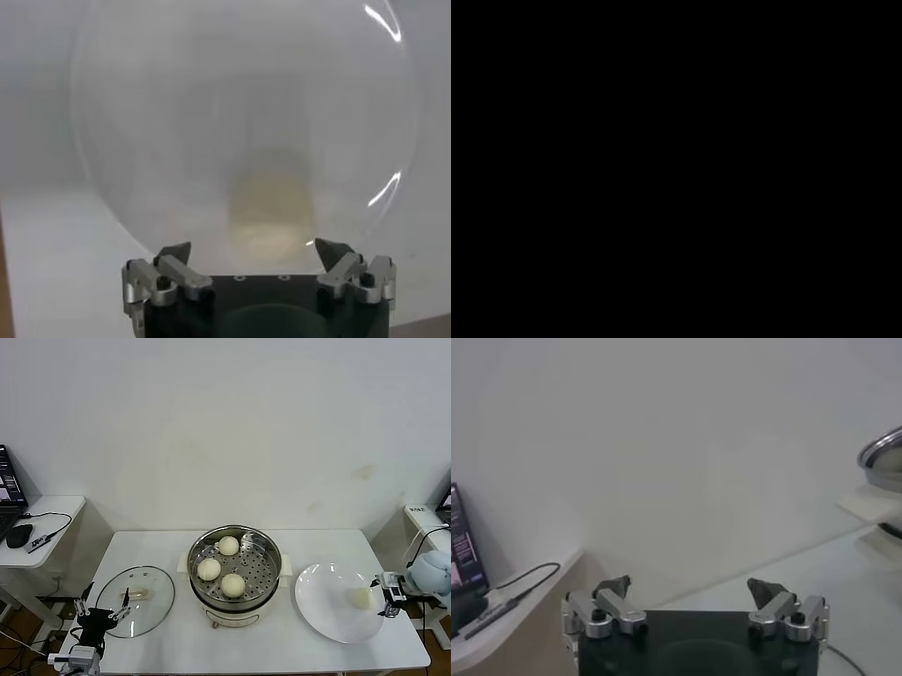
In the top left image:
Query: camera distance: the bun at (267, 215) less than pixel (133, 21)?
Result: no
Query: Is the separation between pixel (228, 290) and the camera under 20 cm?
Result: yes
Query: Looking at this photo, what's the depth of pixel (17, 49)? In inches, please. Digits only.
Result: 9.9
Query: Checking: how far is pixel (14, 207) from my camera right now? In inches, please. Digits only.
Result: 10.1
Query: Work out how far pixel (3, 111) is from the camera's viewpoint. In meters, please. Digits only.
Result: 0.251
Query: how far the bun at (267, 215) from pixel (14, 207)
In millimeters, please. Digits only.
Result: 215
